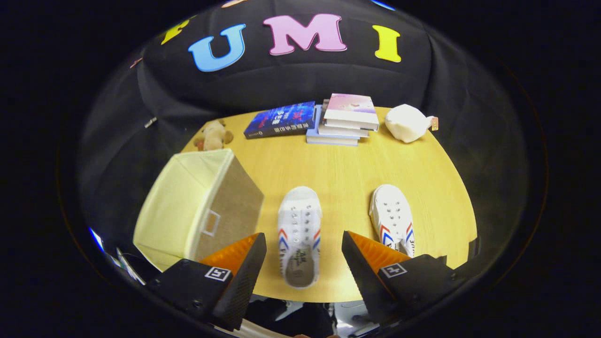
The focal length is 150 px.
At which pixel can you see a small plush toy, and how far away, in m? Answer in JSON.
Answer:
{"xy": [213, 134], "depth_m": 0.520}

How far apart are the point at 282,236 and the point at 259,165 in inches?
10.34

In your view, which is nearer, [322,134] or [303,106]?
[322,134]

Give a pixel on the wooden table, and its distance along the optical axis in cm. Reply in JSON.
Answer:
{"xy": [347, 173], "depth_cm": 39.0}

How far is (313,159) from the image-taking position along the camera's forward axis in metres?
0.438

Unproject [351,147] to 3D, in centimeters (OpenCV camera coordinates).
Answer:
(14.4, -9.8, 45.6)

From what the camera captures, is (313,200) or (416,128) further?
(416,128)

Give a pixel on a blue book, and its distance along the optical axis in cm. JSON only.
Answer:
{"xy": [280, 120], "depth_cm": 50.0}

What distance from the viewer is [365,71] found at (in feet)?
1.836

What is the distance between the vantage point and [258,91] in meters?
0.677

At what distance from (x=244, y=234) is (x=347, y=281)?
0.221 m

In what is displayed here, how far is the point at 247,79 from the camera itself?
24.07 inches

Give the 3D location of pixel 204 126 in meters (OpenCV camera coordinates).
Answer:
(-0.616, -0.343, 0.759)

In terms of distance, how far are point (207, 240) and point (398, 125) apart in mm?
571

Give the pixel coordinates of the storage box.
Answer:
[197, 211]

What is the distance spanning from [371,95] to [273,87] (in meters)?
0.526

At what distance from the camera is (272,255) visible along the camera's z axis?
268 millimetres

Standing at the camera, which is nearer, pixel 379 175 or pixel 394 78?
pixel 379 175

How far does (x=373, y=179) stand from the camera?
368 millimetres

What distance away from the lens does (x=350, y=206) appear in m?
0.326

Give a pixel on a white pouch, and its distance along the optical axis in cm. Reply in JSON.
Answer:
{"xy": [408, 123], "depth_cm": 38.1}

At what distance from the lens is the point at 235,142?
55.1 cm
